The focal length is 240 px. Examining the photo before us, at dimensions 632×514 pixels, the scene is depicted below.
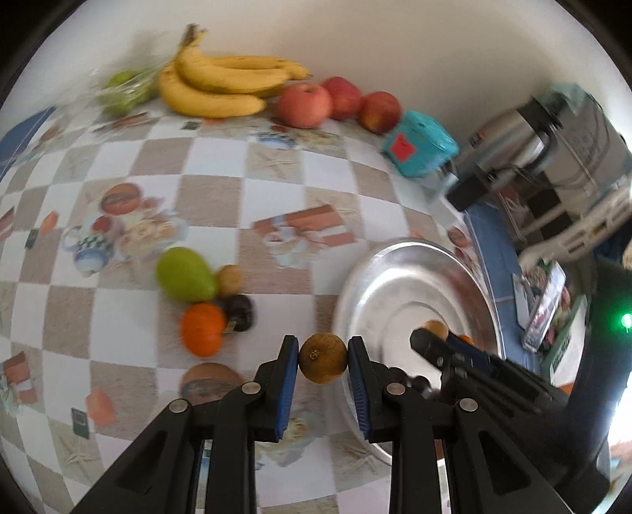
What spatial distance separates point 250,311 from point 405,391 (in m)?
0.12

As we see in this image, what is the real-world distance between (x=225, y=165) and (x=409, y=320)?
10.05 inches

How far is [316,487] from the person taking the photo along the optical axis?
0.15 m

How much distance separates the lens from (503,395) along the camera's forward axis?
0.09 meters

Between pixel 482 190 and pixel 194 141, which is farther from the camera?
pixel 482 190

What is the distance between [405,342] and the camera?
0.751ft

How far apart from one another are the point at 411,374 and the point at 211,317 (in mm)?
191

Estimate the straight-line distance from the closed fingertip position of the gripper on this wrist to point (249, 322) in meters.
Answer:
0.06

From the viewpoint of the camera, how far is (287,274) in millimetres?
210

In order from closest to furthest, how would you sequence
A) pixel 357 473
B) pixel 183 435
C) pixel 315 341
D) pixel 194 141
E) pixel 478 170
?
pixel 183 435
pixel 315 341
pixel 357 473
pixel 194 141
pixel 478 170

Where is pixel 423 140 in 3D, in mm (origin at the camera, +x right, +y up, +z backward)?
(141, 189, -272)

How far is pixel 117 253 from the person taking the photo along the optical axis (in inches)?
6.21

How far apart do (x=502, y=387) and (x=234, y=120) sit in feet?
1.23

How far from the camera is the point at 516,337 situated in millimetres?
317

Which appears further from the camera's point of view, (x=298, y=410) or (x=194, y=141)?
(x=194, y=141)

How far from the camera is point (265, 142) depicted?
25.6cm

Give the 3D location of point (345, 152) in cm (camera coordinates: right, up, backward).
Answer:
(3.5, 17.2, -30.1)

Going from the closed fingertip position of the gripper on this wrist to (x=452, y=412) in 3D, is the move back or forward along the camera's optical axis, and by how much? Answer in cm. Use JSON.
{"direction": "back", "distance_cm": 6.5}

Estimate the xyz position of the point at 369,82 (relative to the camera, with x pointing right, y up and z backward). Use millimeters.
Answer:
(92, 364, -335)

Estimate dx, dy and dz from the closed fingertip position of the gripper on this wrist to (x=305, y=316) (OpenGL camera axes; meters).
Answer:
(-0.012, 0.003, -0.072)

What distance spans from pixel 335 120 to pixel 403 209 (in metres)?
0.19

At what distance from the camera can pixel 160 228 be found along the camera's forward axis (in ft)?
0.59

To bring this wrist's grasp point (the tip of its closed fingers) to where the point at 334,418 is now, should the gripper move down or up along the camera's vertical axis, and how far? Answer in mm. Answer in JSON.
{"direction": "down", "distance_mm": 81}

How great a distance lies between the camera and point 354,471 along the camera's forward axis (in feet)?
0.54

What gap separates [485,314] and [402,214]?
16.9 cm

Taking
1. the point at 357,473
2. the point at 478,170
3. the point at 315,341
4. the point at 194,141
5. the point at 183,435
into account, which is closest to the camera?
the point at 183,435

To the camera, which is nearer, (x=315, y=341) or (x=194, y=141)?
(x=315, y=341)
